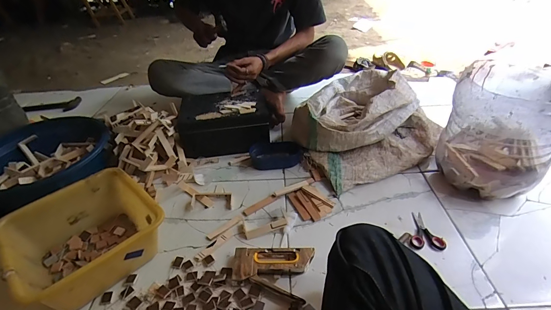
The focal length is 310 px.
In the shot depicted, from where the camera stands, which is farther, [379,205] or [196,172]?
[196,172]

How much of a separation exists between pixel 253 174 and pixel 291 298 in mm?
397

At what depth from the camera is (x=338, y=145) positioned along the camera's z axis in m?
0.878

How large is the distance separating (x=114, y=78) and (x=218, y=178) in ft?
5.203

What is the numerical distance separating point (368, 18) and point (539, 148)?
2182 mm

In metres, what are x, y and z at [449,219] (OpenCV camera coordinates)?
(0.420, 0.155, 0.739)

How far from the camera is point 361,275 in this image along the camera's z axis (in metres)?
0.436

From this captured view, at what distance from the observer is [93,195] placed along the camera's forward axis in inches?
29.28

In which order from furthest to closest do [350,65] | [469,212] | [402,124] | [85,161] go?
1. [350,65]
2. [402,124]
3. [85,161]
4. [469,212]

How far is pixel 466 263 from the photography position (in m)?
0.644

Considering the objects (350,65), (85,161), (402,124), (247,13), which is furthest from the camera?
(350,65)

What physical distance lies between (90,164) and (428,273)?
83.9 centimetres

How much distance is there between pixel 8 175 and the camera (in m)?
0.844

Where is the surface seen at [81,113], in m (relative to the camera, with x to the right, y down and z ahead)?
(-0.860, -0.183, 1.363)

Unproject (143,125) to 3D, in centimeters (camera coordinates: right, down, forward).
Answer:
(-37.6, -8.5, 87.3)

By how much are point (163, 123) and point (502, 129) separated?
91.4 cm

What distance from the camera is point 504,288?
597 millimetres

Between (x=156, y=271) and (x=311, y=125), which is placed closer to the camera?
(x=156, y=271)

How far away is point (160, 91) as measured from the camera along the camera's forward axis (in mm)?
1073

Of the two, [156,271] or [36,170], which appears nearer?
[156,271]

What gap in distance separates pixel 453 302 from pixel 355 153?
538mm

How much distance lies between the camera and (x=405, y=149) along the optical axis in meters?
0.915

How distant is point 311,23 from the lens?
115.8 centimetres
